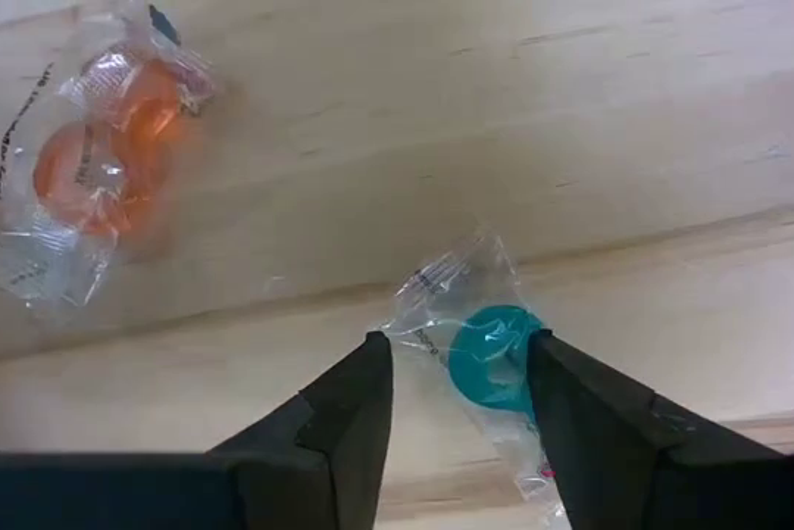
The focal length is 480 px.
Suppose the orange candy at (91, 162) gets flicked horizontally so it crosses the whole picture before leaving. Does it go right or left?
right

From the viewpoint of someone standing in front of the camera but facing away from the lens, on which side, left or right, does the orange candy at (91, 162) sit relative to the small blue candy at (491, 361)?
left

Which of the orange candy at (91, 162) or the small blue candy at (491, 361) would a wiper moving downward from the image's top border reach sooner?
the orange candy

